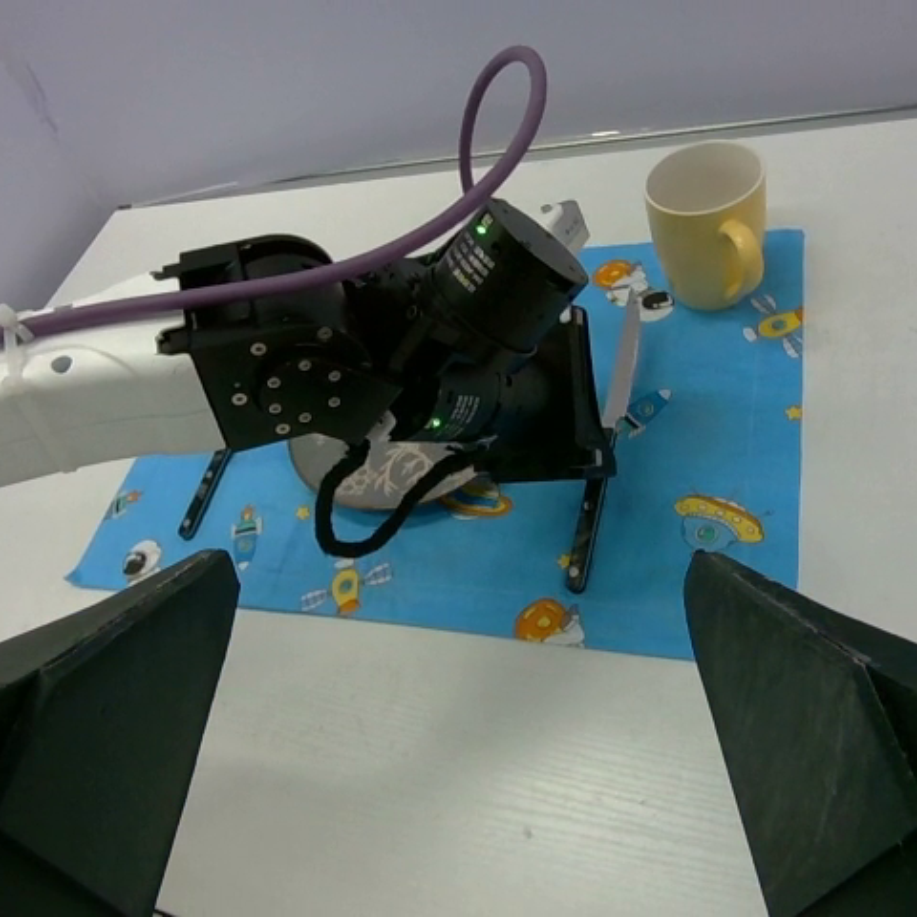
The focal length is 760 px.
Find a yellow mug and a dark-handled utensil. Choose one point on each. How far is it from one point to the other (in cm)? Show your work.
Yellow mug: at (705, 218), depth ≈ 48.8 cm
Dark-handled utensil: at (209, 490), depth ≈ 62.6 cm
Offset across the image ≈ 41.1 cm
Depth offset = 62.6 − 48.8 = 13.8 cm
Distance = √(offset across the image² + depth offset²) = √(41.1² + 13.8²) = 43.4 cm
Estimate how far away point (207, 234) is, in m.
0.884
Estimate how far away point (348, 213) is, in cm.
81.1
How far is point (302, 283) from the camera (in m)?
0.279
